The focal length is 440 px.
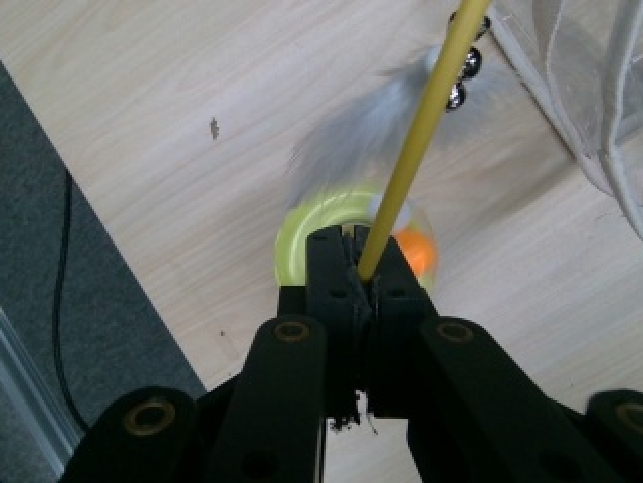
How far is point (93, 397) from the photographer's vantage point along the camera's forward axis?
1.025 meters

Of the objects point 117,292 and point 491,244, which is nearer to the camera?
point 491,244

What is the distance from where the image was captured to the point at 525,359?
12.53 inches

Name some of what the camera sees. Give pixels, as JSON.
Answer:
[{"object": "thin yellow feathered wand", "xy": [416, 141]}]

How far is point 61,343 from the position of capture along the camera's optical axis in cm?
101.9

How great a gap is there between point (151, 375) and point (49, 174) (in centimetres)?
52.7

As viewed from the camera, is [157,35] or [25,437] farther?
[25,437]

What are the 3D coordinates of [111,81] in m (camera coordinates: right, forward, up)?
(-0.158, 0.322, 0.120)

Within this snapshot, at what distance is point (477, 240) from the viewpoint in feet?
1.033

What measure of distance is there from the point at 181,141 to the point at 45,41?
0.430 ft

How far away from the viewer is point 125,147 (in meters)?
0.325

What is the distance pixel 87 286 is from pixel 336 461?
0.882 meters

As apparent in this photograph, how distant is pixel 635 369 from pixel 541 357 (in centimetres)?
6.6

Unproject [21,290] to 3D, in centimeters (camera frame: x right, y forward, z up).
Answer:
(-71.7, 101.5, -11.8)

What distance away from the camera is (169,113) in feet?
1.055

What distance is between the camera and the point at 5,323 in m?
1.011

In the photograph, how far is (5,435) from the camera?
40.27 inches

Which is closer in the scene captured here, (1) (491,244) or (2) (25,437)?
(1) (491,244)
